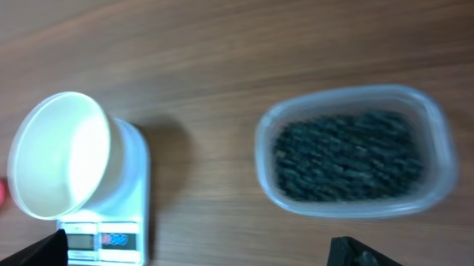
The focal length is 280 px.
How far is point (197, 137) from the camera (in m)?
0.40
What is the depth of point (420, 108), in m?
0.25
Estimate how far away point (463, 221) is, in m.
0.27
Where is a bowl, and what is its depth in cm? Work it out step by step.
Location: (351, 100)
Edges: (350, 87), (360, 217)
Size in pixels = sqrt((360 - 350)**2 + (217 - 87)**2) = 130 px
Actual size ~ 12.2 cm
Depth = focal length * actual size / size in pixels = 280 * 12.2 / 130 = 26.3 cm
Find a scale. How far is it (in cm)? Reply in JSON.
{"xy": [105, 228], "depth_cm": 39.7}
